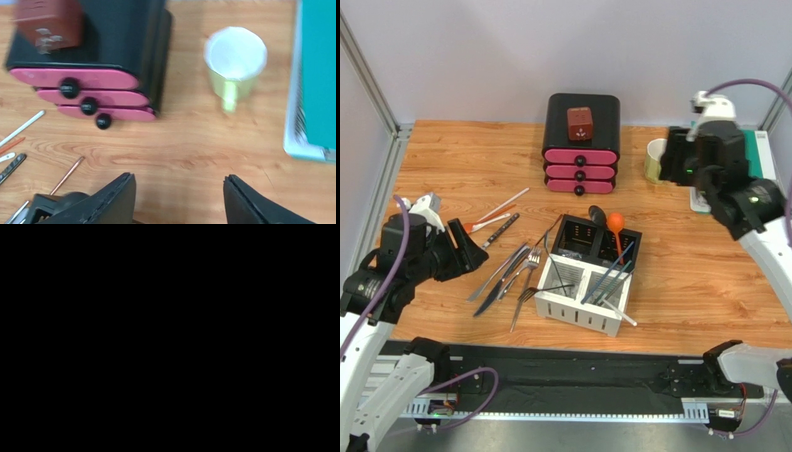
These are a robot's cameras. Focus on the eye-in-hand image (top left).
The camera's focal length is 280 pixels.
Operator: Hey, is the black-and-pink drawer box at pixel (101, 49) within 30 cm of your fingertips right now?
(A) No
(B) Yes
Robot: (B) Yes
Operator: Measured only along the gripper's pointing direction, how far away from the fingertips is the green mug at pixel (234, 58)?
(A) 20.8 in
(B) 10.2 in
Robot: (B) 10.2 in
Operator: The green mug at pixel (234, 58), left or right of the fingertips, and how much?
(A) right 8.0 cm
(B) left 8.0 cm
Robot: (A) right 8.0 cm
